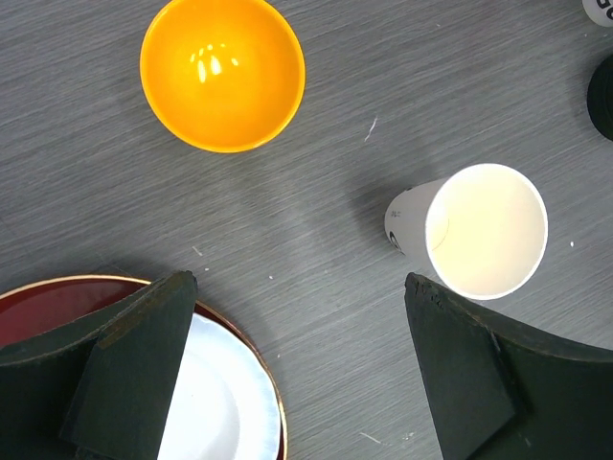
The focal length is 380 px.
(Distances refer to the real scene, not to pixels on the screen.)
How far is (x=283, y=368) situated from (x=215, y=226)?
14.3 cm

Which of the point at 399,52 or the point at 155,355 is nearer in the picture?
the point at 155,355

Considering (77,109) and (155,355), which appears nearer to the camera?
(155,355)

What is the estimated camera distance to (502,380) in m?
0.077

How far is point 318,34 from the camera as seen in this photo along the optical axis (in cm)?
32.2

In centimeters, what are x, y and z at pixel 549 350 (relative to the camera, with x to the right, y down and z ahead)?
(4.7, 2.3, 7.2)

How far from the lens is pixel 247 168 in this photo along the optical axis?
0.322 m

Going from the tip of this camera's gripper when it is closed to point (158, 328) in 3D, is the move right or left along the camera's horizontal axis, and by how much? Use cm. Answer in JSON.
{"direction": "left", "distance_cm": 4.1}

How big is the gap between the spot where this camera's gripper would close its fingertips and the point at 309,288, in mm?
194

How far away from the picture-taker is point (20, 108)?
29.0 centimetres

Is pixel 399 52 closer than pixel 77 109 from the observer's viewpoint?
No

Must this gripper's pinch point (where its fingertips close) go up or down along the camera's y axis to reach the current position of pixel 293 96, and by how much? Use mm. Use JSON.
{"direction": "up", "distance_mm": 116}

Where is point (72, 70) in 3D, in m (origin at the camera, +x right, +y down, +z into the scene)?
(-0.186, -0.128, 0.294)

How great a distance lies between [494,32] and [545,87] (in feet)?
0.242

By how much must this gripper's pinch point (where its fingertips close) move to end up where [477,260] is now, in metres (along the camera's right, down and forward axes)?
(0.130, 0.003, 0.130)

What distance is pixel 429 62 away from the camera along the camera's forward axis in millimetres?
339

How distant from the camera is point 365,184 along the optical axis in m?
0.340

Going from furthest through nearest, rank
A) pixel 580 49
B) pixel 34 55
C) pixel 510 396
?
pixel 580 49, pixel 34 55, pixel 510 396

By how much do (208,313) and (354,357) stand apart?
143mm

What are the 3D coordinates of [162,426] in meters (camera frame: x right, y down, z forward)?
(-0.045, 0.060, 0.115)

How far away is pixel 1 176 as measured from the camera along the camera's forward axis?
0.292 meters

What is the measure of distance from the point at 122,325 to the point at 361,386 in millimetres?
310

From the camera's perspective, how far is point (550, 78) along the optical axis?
0.359 m

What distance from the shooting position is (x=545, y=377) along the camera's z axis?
64mm

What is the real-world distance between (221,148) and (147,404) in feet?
0.627

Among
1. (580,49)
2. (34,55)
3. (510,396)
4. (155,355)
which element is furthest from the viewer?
(580,49)
